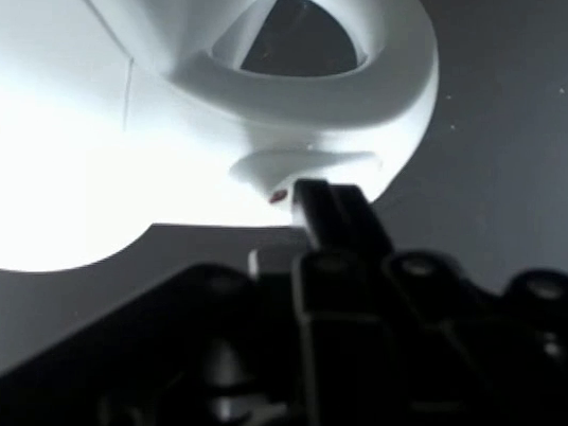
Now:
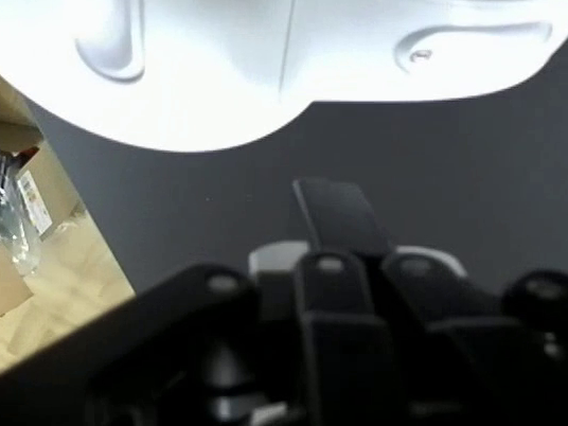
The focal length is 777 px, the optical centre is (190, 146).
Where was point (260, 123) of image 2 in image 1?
[103, 243]
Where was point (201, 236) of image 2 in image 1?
hidden
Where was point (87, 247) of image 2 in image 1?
out of view
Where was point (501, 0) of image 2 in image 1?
[327, 134]
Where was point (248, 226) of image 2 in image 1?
hidden
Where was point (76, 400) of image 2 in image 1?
on the gripper
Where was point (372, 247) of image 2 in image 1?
on the gripper
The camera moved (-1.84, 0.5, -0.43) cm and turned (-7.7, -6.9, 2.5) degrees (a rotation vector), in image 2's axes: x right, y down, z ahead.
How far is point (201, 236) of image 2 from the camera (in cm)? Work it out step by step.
Same point in image 1: hidden, so can't triangulate
Depth by eye ≈ 58.8 cm
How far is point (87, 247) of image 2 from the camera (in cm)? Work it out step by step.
Same point in image 1: out of view, so can't triangulate
Depth by eye ≈ 215.4 cm
